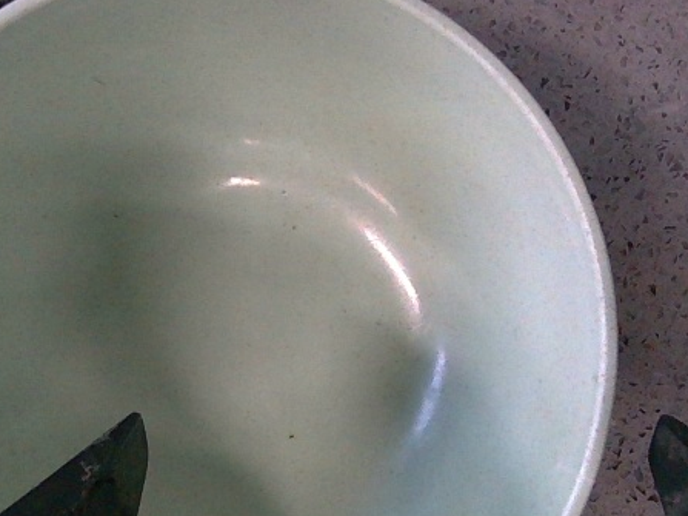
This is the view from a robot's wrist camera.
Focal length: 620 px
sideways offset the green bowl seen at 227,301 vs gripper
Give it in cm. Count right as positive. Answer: -3.5
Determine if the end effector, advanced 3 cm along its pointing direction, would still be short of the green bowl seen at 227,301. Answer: yes
